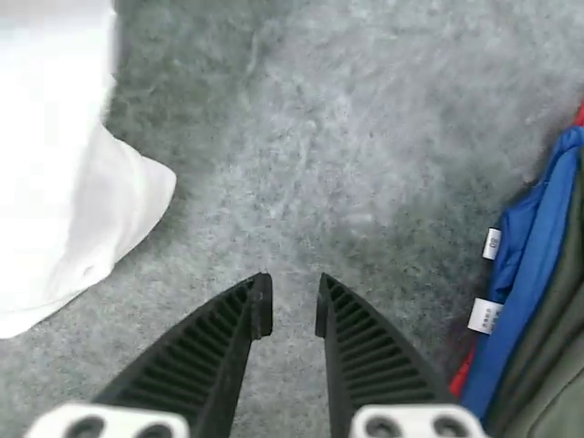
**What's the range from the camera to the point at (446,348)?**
19.5 centimeters

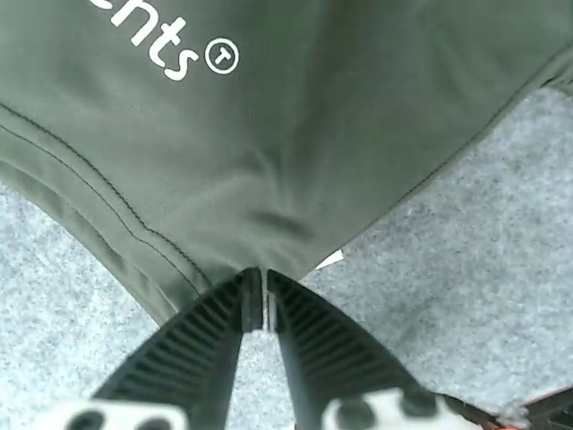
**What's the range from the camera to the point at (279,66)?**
15.2 centimeters

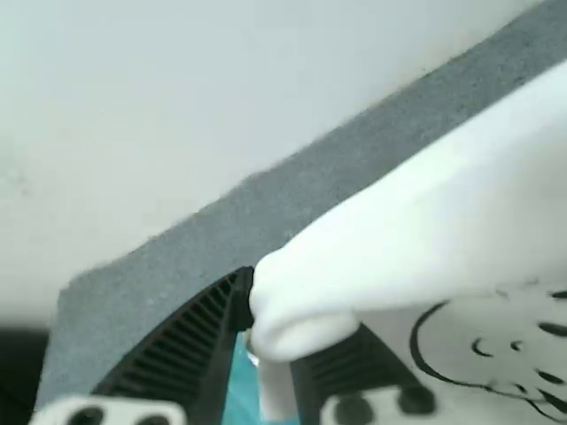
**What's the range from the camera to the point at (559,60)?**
44.1 centimeters

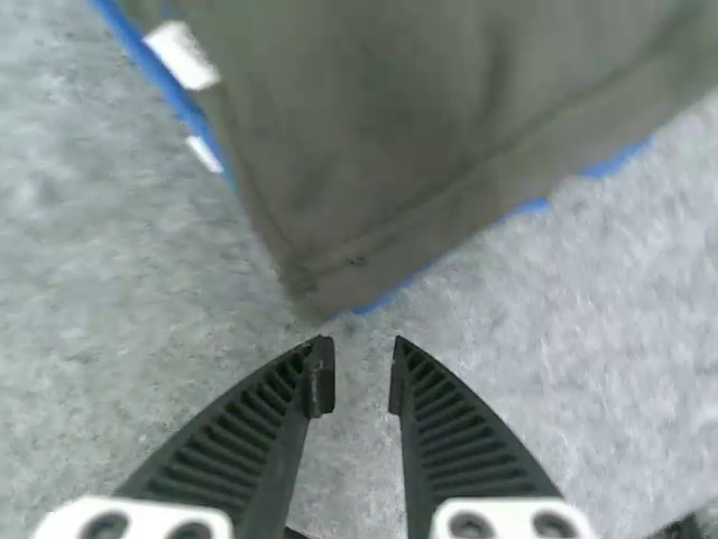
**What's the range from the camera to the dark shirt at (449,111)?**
15.2 centimeters

